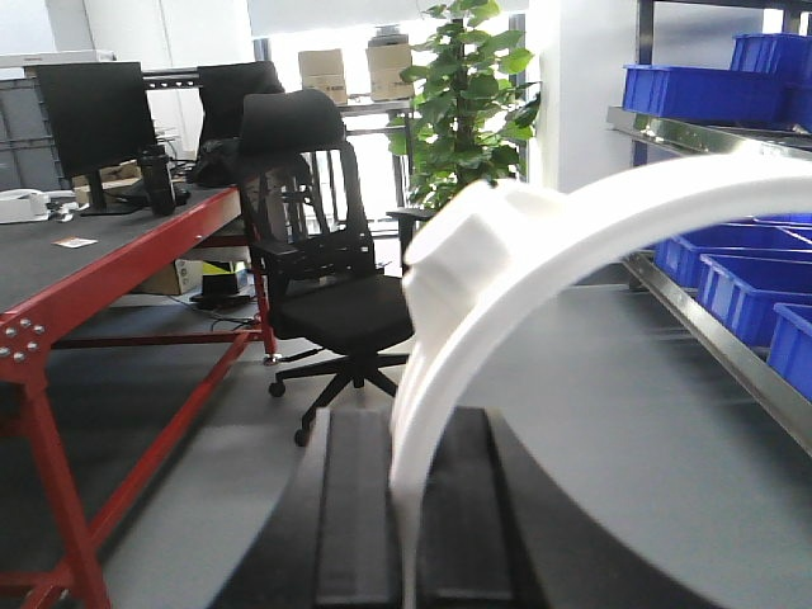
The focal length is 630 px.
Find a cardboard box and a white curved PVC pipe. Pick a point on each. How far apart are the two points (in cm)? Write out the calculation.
Cardboard box: pixel (387, 60), depth ≈ 329.1 cm
White curved PVC pipe: pixel (503, 248), depth ≈ 8.7 cm
Difference across the image ≈ 118.5 cm
Depth difference = 329.1 - 8.7 = 320.4 cm
Total distance = sqrt(difference across the image^2 + depth difference^2) = sqrt(118.5^2 + 320.4^2) = 341.6 cm
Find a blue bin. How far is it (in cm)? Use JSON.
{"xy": [740, 291], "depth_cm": 168.9}
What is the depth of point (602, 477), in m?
1.75
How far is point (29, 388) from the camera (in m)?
1.20
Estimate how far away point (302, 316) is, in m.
1.98
